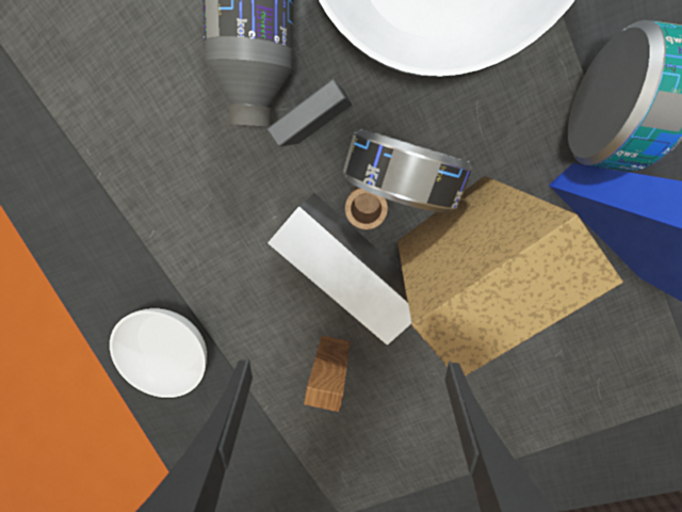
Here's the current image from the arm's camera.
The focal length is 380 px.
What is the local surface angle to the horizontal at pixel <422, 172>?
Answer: 8°
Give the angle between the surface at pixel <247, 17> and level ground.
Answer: 16°
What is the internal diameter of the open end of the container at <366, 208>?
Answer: 2.4 centimetres
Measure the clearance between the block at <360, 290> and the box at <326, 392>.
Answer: 4.9 centimetres
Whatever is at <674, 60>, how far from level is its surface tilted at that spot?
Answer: 23°
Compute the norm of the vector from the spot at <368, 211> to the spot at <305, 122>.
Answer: 10.3 centimetres
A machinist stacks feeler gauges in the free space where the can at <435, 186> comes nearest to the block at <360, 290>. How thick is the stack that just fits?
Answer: 3.4 centimetres
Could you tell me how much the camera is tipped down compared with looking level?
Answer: 71°
